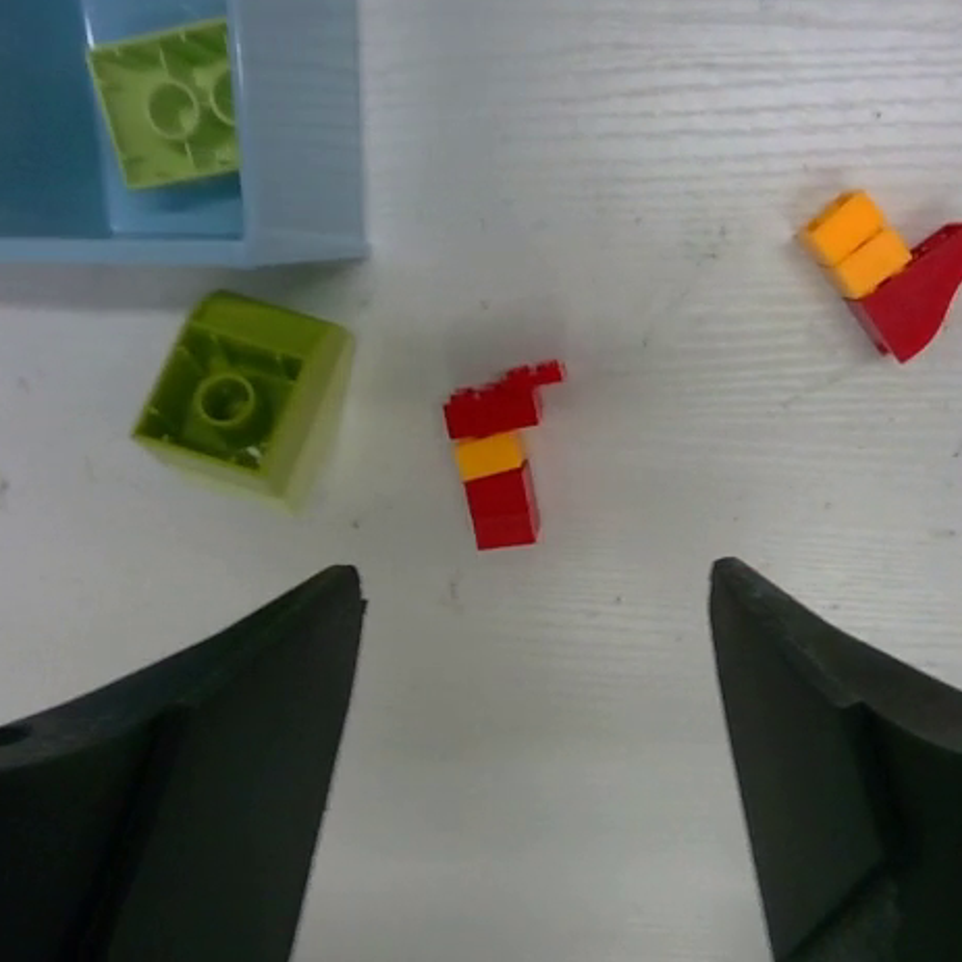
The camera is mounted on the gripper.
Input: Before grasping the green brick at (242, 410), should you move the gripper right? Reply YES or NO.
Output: NO
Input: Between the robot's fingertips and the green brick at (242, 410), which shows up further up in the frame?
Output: the green brick at (242, 410)
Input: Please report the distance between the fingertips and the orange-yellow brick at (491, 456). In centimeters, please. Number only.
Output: 7.2
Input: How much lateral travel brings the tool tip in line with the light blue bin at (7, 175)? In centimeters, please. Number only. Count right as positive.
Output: -11.8
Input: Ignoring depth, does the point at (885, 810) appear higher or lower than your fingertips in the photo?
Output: lower
